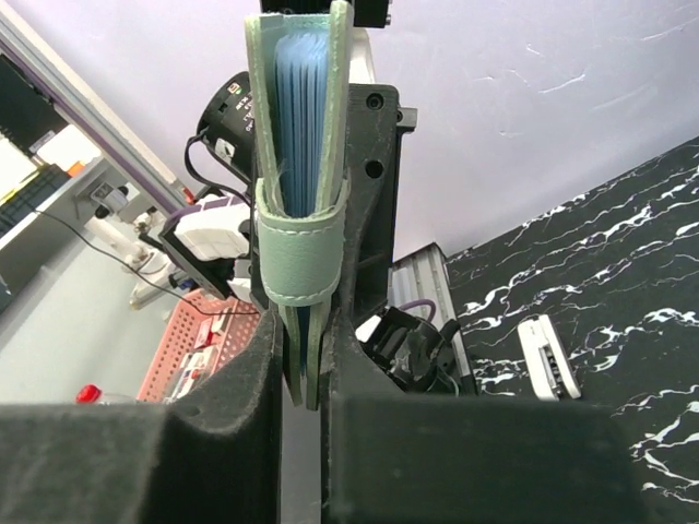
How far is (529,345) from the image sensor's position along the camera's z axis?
52.5 cm

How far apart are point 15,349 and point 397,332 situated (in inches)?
89.81

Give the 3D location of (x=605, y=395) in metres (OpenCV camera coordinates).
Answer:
(0.250, 0.131, 0.467)

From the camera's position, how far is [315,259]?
0.364 feet

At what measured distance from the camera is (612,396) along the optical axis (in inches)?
18.21

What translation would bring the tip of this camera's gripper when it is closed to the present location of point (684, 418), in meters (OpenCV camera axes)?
(0.303, 0.117, 0.266)

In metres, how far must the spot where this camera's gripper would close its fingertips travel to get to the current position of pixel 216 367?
0.692

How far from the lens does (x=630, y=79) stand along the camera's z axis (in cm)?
64.3

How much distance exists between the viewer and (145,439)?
3.7 cm

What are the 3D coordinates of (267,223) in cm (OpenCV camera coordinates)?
(-1.9, -0.9, 10.7)

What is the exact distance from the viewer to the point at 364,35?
0.234 m

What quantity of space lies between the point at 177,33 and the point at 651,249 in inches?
25.41

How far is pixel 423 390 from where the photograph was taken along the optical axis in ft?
1.656

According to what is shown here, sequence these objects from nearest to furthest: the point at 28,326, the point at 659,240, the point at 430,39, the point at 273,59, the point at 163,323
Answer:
the point at 273,59
the point at 659,240
the point at 430,39
the point at 28,326
the point at 163,323

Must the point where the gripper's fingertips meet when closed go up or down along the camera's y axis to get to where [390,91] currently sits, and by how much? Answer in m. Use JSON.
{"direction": "up", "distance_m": 0.095}

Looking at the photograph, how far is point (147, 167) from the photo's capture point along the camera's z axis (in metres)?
0.701

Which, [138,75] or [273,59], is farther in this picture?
[138,75]

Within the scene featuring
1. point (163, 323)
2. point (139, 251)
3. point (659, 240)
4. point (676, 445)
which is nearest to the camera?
point (676, 445)

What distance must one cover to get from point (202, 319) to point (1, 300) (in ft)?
5.530

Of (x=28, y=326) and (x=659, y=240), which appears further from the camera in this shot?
(x=28, y=326)

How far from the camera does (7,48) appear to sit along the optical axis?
59.0 cm

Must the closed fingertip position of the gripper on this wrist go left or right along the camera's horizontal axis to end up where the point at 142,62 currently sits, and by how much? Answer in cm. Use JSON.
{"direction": "left", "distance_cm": 27.0}

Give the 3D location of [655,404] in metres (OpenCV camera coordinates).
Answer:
(0.278, 0.130, 0.435)

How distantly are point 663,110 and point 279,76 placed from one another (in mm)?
745

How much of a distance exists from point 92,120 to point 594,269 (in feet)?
2.272

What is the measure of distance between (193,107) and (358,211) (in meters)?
0.571
